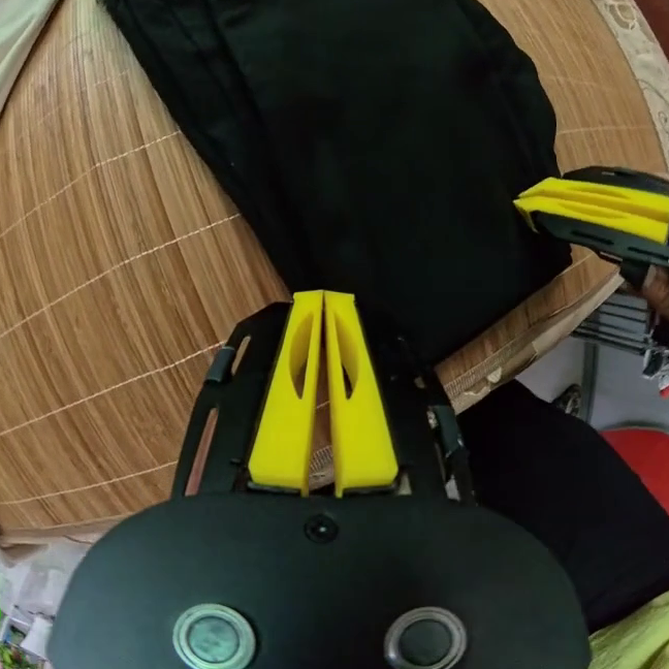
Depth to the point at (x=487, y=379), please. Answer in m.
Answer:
The camera sees the point at (x=487, y=379) at a depth of 0.22 m.
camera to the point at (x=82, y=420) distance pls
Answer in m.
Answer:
The depth of the point at (x=82, y=420) is 0.15 m.
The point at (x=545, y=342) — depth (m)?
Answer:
Relative to the camera, the point at (x=545, y=342) sits at a depth of 0.23 m.
